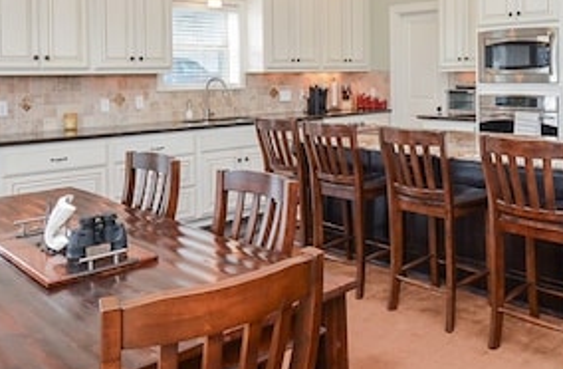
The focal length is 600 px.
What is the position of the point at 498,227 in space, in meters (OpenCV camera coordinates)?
(1.05, 0.20, 2.82)

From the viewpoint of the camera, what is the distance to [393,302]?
344cm

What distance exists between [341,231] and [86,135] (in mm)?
2049

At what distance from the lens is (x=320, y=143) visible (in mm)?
3685

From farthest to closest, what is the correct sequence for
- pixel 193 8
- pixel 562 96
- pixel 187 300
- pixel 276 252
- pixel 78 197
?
1. pixel 193 8
2. pixel 562 96
3. pixel 78 197
4. pixel 276 252
5. pixel 187 300

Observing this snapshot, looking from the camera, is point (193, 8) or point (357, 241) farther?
point (193, 8)

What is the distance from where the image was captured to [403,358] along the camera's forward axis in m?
2.90

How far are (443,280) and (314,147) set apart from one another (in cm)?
118

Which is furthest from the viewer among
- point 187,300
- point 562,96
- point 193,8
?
point 193,8

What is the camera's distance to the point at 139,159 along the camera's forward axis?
113 inches

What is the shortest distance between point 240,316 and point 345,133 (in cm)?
238

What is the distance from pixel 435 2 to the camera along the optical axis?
20.7 ft

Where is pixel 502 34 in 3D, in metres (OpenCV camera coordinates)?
(1.98, -1.34, 5.05)

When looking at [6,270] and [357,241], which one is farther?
[357,241]

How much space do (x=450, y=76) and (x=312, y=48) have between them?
158cm

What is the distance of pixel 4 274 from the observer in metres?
1.94

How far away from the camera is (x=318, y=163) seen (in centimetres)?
375

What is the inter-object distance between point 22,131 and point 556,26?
4.33m

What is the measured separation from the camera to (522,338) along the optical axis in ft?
9.91

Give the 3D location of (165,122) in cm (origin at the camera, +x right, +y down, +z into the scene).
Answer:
(-104, -60, 570)

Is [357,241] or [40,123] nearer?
[357,241]

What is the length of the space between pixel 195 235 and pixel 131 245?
0.22m

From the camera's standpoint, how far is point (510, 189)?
276 cm
